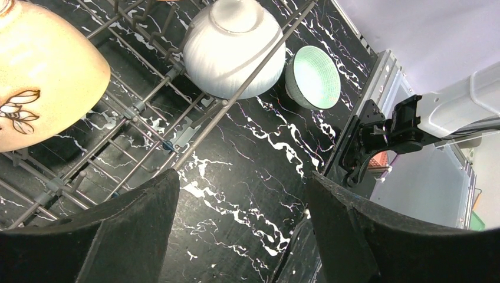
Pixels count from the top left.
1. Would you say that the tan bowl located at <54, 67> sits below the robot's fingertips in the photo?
No
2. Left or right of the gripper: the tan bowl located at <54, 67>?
Left
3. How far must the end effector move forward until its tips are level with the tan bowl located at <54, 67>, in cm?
About 6.2 cm
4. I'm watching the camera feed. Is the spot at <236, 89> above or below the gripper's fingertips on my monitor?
Above
